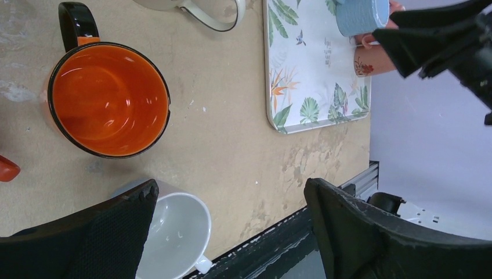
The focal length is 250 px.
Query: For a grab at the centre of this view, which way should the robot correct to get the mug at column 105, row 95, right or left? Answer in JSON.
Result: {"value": "left"}
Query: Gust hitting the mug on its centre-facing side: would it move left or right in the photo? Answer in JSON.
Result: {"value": "left"}
